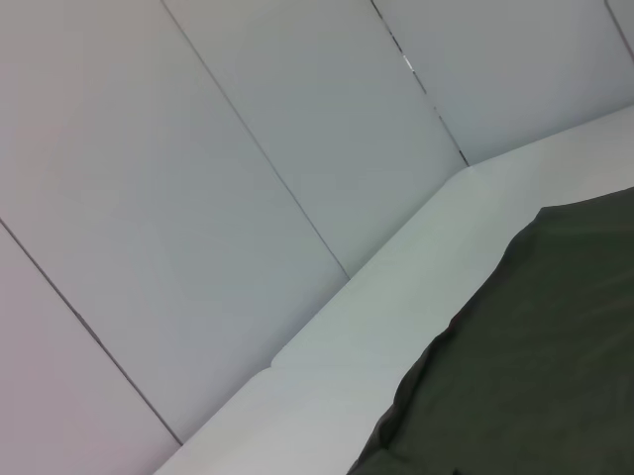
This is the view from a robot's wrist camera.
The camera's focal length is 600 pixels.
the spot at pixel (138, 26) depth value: 89.7 cm
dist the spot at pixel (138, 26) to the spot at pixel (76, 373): 50.7 cm
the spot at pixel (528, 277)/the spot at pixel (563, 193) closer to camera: the spot at pixel (528, 277)
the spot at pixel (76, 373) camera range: 80.9 cm
